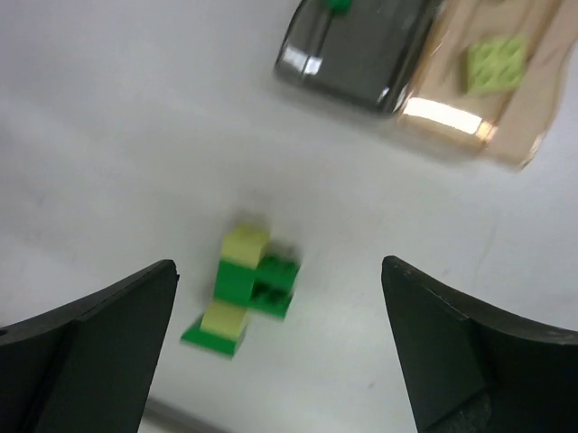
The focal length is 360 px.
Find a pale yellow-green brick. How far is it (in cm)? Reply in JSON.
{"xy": [495, 63], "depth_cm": 23.1}
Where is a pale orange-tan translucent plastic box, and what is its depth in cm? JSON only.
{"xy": [442, 117], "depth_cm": 26.4}
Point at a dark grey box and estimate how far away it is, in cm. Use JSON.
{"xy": [361, 50], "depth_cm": 26.4}
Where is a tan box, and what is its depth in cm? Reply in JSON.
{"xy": [488, 108], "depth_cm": 25.7}
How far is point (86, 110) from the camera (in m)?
0.315
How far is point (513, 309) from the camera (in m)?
0.284
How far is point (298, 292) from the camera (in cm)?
31.5
